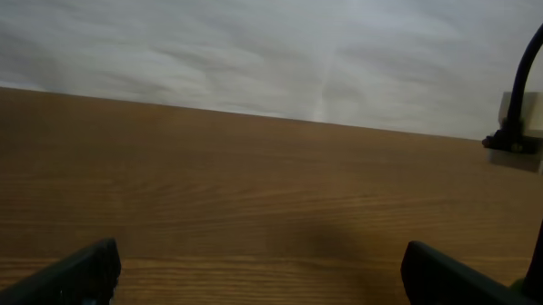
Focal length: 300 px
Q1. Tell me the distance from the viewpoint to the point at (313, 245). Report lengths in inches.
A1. 13.8 inches, roughly.

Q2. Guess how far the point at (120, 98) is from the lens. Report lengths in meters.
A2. Around 0.582 meters.

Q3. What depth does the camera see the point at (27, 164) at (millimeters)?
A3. It's about 364 millimeters away.

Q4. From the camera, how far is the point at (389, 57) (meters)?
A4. Its depth is about 0.637 meters.

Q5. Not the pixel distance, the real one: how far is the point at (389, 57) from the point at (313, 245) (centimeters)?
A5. I get 47.0 centimeters.

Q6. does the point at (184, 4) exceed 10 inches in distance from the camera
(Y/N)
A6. Y

